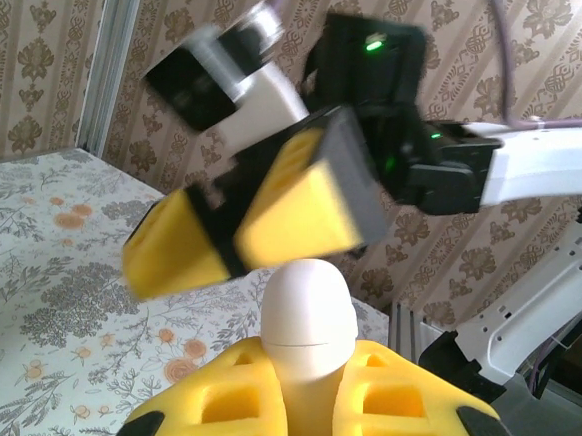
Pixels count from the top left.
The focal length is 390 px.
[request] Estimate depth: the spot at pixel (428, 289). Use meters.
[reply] 0.767 meters
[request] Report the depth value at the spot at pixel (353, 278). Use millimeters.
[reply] 802 millimeters
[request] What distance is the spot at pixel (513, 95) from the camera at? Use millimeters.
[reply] 628 millimeters
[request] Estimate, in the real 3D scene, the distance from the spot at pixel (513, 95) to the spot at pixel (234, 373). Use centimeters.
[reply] 71.0 centimeters
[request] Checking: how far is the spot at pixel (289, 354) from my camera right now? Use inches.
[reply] 3.1 inches
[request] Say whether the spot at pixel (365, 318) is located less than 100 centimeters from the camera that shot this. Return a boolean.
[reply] true
